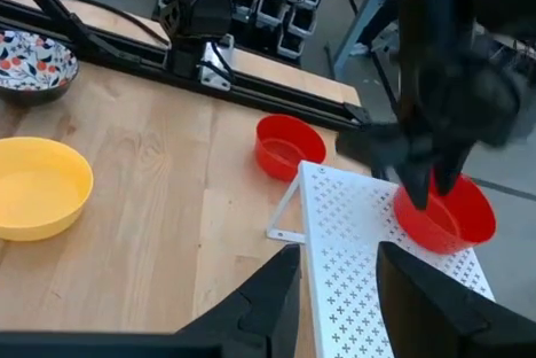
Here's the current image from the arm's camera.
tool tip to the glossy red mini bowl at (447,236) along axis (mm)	245
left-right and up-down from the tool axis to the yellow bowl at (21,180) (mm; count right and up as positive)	-321, -74
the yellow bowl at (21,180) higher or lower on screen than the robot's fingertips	higher
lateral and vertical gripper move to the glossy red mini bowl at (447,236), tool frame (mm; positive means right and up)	+140, -119
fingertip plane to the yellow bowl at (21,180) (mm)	292
